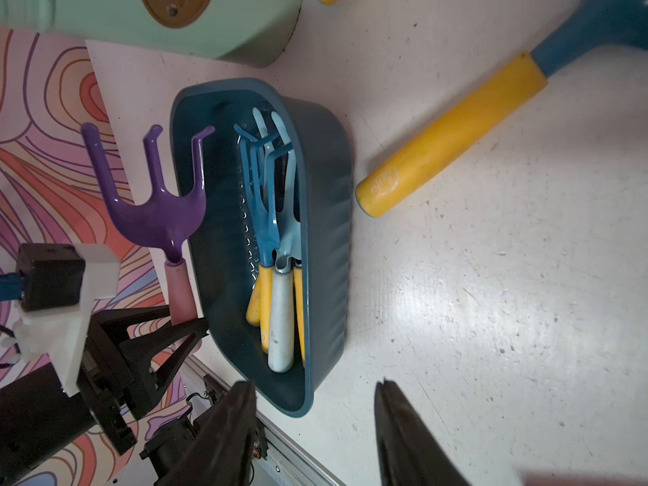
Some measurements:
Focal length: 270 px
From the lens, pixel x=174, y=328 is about 0.249 meters away.
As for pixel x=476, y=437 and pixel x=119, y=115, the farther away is pixel x=119, y=115.
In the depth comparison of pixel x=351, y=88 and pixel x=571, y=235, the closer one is pixel x=571, y=235.
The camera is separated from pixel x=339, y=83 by 0.187 meters.
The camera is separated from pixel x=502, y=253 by 0.153 meters.
